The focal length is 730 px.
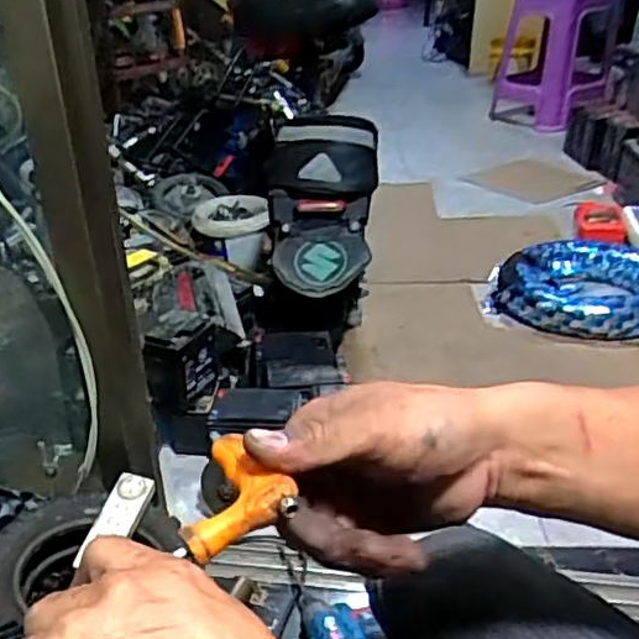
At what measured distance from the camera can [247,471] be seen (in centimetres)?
34.1

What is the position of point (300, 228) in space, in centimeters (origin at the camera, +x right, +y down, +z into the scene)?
(-4.1, -16.7, 143.5)

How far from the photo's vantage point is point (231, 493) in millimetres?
1086

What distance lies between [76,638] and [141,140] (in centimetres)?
245.4

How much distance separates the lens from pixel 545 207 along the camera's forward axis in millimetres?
2433

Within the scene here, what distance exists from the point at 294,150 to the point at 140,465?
68.7cm

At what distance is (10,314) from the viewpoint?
127.0 centimetres

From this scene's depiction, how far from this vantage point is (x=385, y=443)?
1.121 feet

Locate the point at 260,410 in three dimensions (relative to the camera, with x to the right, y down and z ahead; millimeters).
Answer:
(-101, 155, 1208)

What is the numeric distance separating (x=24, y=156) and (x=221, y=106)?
32.05 inches

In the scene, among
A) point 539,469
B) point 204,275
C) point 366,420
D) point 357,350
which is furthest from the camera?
point 357,350

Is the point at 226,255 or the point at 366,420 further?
the point at 226,255

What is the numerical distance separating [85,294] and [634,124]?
214.0 cm

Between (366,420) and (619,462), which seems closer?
(366,420)

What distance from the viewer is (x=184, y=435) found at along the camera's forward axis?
125.4 cm

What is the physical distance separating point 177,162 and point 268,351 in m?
1.228

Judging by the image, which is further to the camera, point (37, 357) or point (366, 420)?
point (37, 357)

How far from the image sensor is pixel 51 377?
119.5 centimetres

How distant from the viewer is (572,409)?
0.405 meters

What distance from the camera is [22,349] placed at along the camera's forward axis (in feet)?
3.763

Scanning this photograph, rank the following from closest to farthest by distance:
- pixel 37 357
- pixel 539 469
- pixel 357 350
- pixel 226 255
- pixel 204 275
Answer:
pixel 539 469 → pixel 37 357 → pixel 204 275 → pixel 357 350 → pixel 226 255

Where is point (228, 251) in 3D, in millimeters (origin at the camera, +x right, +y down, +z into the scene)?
(-243, -170, 1932)

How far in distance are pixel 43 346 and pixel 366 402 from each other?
931mm
